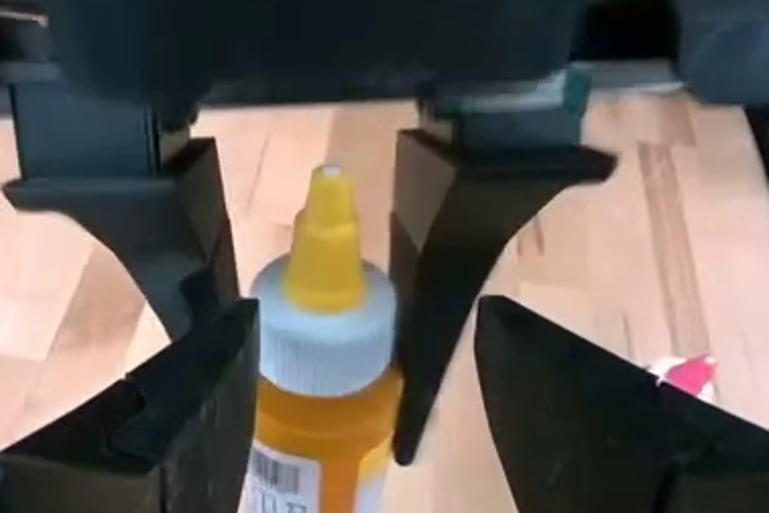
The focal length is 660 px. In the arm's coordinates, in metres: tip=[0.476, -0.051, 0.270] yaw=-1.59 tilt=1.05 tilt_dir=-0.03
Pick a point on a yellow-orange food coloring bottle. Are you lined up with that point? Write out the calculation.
Yellow-orange food coloring bottle: pixel (314, 422)
Where the gripper would land if lowered straight down: (376, 329)
Gap right in the image ≈ -0.010 m
Gap up in the image ≈ -0.006 m
Image right, in the arm's axes = (cos(yaw), sin(yaw)) = (cos(-1.59), sin(-1.59)) = (-0.019, -1.000)
Image up, in the arm's axes = (-sin(yaw), cos(yaw)) = (1.000, -0.019)
Move = gap right · image right + gap up · image up = -0.010 · (-0.019, -1.000) + (-0.006) · (1.000, -0.019) = (-0.006, 0.010) m
Target = tip + move = (0.476, -0.051) + (-0.006, 0.010) = (0.470, -0.041) m
Distance to move = √((-0.006)² + 0.010²) = 0.012 m
Lined up (within 0.02 m)? 0.012 < 0.02, so yes
